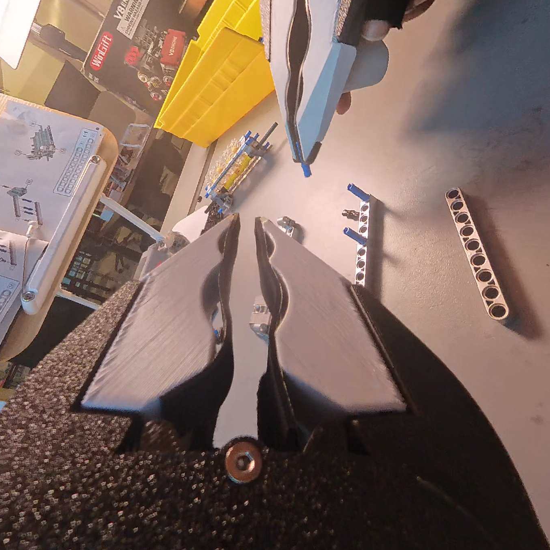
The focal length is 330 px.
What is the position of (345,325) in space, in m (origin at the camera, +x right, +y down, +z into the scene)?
(0.017, 0.012, 0.086)

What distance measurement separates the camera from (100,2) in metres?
3.564

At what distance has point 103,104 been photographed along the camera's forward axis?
1.712 metres

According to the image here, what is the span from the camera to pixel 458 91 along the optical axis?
200 mm

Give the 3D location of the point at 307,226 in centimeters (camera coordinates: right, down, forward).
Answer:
(2.5, -4.2, 27.0)

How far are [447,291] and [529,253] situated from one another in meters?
0.035

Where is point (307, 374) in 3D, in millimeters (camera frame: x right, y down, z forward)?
(6, 21, 73)

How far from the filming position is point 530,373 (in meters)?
0.131

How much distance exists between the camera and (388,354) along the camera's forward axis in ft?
0.259

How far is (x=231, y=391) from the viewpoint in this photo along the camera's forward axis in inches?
10.57

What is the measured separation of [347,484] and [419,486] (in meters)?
0.011

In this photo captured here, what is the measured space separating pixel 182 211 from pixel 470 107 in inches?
19.28

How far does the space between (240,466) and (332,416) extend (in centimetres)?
2.1

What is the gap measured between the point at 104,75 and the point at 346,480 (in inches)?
29.27

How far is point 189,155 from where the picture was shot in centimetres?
70.9

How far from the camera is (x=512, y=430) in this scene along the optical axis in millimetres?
129

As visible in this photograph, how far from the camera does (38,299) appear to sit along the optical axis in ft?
1.101
